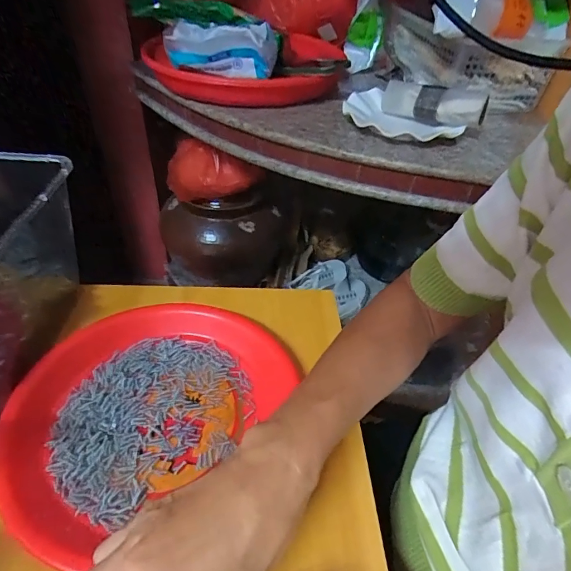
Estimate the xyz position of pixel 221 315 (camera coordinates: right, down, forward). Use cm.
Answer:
(-6.5, 3.0, 42.0)

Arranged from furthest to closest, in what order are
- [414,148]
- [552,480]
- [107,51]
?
[107,51] > [414,148] > [552,480]

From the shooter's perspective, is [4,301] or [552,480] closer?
[552,480]

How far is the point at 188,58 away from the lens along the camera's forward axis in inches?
23.45

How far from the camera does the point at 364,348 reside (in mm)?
317

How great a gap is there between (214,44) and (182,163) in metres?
0.32

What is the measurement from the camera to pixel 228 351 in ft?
1.32

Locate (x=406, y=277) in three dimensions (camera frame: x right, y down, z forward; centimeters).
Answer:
(10.7, -0.7, 36.4)

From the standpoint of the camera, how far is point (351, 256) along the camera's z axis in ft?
3.91

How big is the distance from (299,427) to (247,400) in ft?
0.42

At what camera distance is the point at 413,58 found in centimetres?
76.7

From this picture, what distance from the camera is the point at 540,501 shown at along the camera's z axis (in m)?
0.24

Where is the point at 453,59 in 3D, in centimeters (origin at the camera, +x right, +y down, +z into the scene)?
(26.2, -35.3, 64.4)

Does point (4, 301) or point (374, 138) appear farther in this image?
point (374, 138)

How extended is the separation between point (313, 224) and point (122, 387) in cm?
87.0

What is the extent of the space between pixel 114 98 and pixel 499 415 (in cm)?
87.3

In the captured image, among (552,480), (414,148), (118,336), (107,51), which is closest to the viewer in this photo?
(552,480)

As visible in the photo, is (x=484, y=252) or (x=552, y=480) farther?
(x=484, y=252)

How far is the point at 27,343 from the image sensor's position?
1.151 ft

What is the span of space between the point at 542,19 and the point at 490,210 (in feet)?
1.97

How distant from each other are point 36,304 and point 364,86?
0.72 meters

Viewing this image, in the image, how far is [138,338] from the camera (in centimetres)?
40.1

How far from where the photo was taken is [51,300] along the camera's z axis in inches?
15.99
